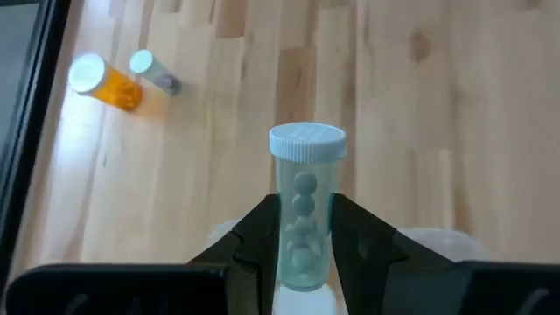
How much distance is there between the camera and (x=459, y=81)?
0.942ft

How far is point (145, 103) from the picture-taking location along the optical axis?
1.177 feet

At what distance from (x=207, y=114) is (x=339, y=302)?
9.78 inches

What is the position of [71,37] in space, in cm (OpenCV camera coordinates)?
(-30.4, -17.7, 40.4)

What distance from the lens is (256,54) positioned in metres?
0.340

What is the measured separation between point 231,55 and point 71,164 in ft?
0.822

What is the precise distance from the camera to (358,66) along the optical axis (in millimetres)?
312

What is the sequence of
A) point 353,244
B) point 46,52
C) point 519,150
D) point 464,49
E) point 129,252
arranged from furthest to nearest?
point 46,52, point 129,252, point 464,49, point 519,150, point 353,244

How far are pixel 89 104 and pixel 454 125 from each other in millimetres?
441

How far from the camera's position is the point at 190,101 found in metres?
0.347

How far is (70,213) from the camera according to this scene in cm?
35.1

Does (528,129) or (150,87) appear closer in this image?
(528,129)

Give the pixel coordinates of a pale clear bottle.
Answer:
(305,210)

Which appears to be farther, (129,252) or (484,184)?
(129,252)

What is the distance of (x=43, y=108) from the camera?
1.263 feet

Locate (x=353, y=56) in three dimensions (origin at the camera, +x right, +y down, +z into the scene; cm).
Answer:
(7.9, -11.5, 31.5)

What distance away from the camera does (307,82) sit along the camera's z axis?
32.0cm

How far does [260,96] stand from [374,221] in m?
0.270
